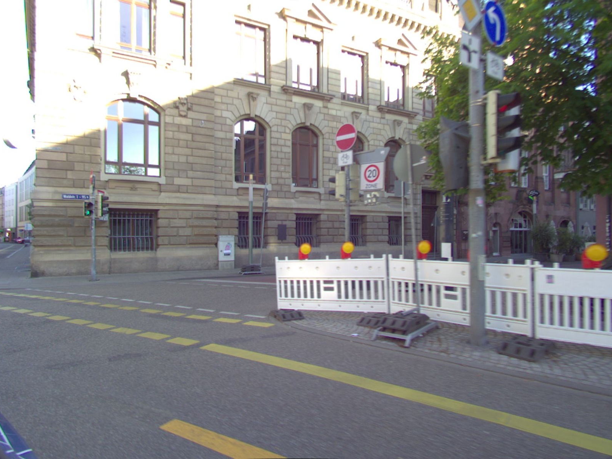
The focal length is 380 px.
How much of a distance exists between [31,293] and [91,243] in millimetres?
5580

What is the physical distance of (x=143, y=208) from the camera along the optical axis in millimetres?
17220

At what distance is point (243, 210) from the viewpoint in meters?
19.5

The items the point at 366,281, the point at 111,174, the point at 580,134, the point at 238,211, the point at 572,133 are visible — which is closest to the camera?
the point at 366,281

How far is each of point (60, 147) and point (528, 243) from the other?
109 feet

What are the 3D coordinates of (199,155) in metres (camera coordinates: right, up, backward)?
(-5.00, 3.40, -17.84)

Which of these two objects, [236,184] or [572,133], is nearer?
[572,133]

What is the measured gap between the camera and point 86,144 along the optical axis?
1548 centimetres

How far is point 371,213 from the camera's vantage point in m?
23.1

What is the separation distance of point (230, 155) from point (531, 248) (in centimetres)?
2688

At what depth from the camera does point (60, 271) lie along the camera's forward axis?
14881 mm

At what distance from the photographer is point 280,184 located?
20.1 metres

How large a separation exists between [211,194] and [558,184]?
1399cm

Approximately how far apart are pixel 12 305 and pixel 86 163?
9.01 meters

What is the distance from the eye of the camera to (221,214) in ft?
60.4

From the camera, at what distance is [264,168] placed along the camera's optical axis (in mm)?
20192

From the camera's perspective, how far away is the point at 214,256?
1797cm

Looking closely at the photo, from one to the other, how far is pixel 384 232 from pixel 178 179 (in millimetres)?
12545

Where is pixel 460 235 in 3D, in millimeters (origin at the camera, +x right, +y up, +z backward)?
(10820, -392, -27091)

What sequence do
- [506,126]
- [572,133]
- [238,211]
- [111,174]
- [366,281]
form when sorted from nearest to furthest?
[506,126] < [366,281] < [572,133] < [111,174] < [238,211]

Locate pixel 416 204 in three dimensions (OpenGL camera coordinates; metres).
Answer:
(1.75, 0.39, -6.10)

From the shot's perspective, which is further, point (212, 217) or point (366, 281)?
point (212, 217)

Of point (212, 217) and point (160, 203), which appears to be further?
point (212, 217)
